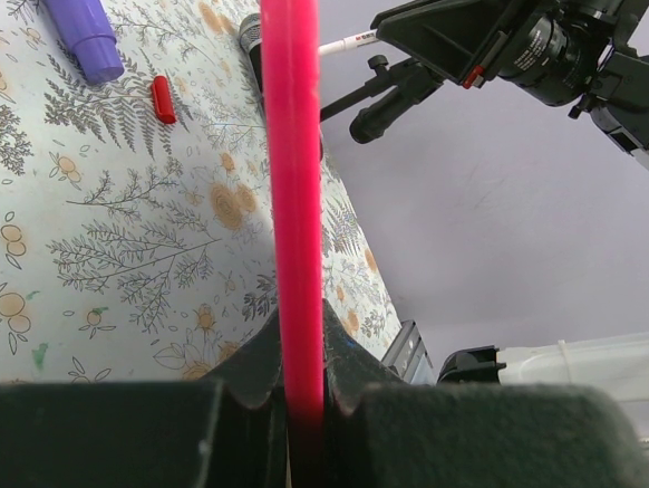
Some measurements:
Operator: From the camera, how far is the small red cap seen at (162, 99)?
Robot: 35.1 centimetres.
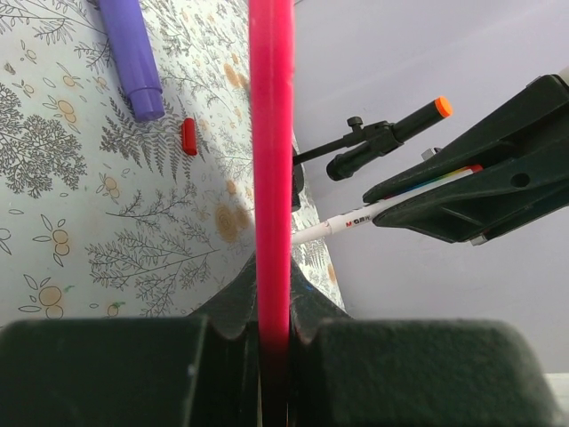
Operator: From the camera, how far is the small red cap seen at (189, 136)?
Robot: 36.3 centimetres.
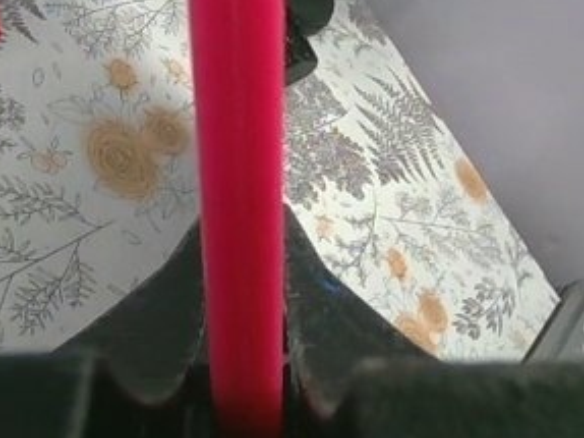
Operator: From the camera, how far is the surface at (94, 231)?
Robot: 36.2 centimetres.
